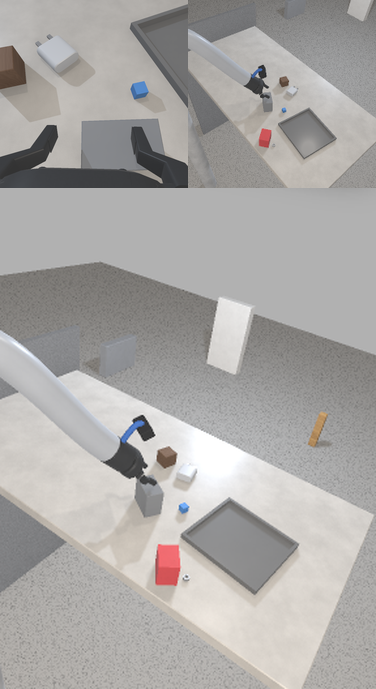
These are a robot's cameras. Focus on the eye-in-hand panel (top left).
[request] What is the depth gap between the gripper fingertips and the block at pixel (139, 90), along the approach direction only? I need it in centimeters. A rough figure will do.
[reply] Approx. 10 centimeters.
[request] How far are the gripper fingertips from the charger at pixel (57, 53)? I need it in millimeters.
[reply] My estimate: 151 millimeters.
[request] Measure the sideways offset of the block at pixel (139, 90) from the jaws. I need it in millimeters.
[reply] 55 millimeters to the right, roughly.
